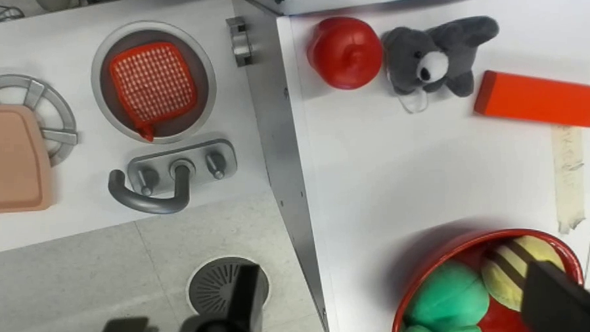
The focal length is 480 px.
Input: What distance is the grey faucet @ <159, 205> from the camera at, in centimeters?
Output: The depth is 57.0 cm.
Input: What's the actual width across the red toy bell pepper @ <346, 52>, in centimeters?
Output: Maybe 3.8 cm.
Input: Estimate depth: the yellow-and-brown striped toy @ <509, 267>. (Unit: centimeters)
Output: It's about 32.9 cm away.
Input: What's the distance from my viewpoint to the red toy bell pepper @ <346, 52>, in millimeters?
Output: 270 mm.
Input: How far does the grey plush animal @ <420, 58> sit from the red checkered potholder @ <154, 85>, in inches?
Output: Roughly 19.6 in in a straight line.
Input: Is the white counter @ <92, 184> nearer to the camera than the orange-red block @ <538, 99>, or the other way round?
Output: It looks like the orange-red block is nearer.
